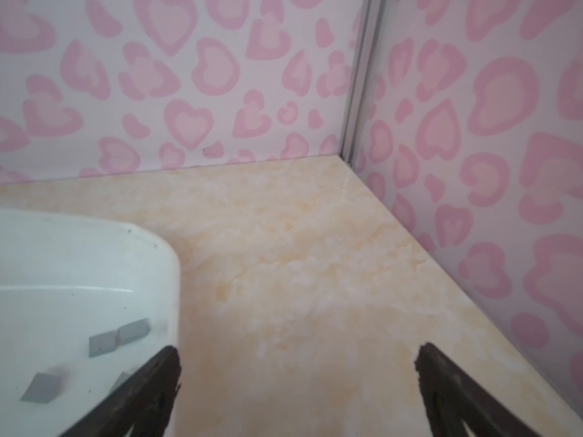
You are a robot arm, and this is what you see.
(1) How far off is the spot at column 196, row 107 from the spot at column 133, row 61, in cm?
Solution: 9.2 cm
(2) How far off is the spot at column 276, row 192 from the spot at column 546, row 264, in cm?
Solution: 31.1 cm
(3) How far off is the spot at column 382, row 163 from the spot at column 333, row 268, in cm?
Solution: 24.7 cm
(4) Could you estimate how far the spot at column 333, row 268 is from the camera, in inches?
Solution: 10.4 in
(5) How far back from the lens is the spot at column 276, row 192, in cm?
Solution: 36.3 cm
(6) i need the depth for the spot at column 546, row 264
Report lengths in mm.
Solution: 231 mm
